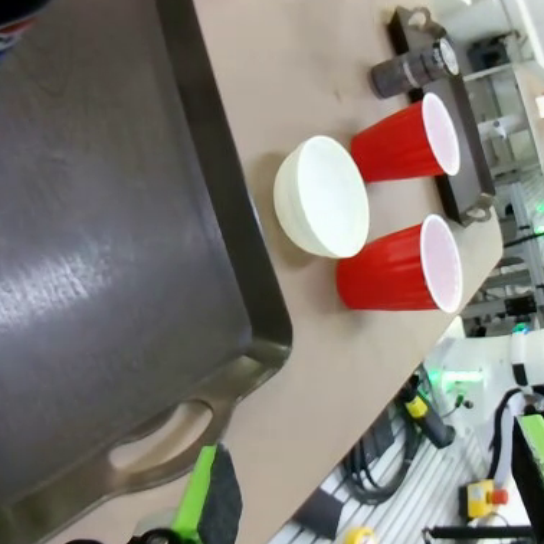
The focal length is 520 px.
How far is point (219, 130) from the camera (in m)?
0.388
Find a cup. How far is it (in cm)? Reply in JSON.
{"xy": [410, 269], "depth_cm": 47.8}
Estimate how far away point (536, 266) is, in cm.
254.1
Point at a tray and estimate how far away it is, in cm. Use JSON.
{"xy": [84, 282], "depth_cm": 28.4}
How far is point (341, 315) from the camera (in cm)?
52.7
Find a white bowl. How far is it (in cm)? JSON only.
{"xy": [320, 196], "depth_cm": 46.5}
